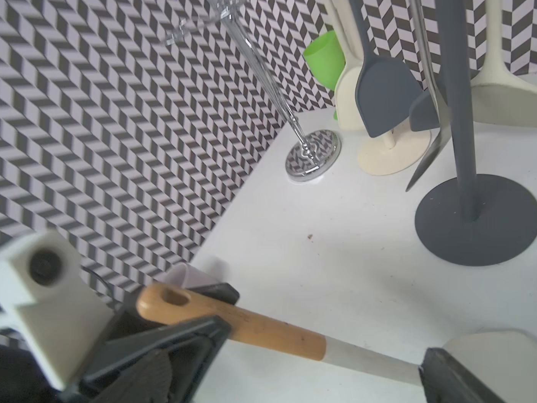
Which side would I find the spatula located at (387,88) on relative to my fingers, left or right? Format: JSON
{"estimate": "right"}
